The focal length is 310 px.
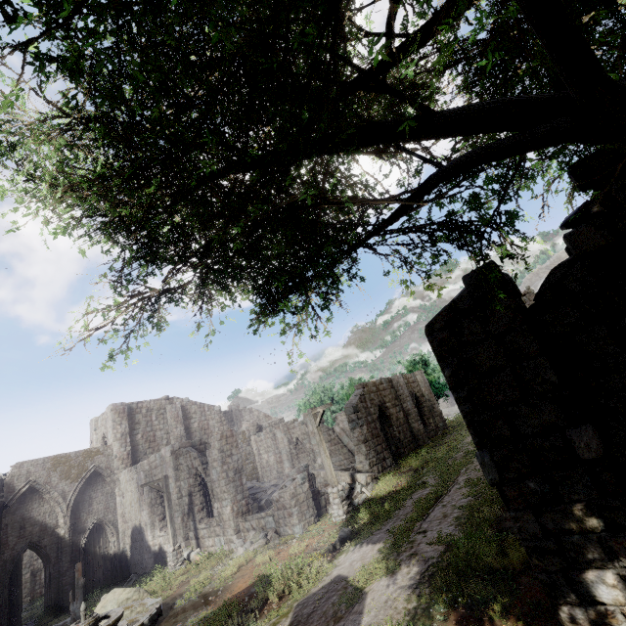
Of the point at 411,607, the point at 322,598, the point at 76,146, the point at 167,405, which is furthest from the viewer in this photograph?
the point at 167,405

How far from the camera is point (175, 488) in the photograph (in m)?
19.9

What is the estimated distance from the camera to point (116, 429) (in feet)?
90.7

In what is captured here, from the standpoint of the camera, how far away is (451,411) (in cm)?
6812

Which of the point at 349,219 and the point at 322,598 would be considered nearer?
the point at 349,219

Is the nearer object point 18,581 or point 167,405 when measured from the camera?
point 18,581

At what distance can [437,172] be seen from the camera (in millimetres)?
2629

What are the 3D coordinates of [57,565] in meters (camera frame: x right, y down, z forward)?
(-17.45, 17.25, 21.36)

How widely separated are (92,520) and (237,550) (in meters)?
17.5

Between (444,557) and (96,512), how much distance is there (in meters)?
27.9

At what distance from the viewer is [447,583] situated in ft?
20.7

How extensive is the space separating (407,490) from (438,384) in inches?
884

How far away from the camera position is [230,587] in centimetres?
1055

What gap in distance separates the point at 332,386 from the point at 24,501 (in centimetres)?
3552

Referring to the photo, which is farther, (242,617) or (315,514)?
(315,514)

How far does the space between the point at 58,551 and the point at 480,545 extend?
1110 inches

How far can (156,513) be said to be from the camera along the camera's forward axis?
2202 centimetres

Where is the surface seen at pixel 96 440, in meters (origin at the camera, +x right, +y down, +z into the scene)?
(-20.84, 12.28, 30.11)

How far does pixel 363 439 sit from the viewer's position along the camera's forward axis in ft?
64.7

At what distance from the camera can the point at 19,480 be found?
21.6m

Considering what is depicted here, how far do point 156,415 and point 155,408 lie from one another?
705 millimetres

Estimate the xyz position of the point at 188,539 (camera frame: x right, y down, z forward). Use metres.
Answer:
(-7.58, 13.77, 19.03)

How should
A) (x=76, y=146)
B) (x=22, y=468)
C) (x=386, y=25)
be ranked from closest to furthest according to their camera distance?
(x=76, y=146) → (x=386, y=25) → (x=22, y=468)
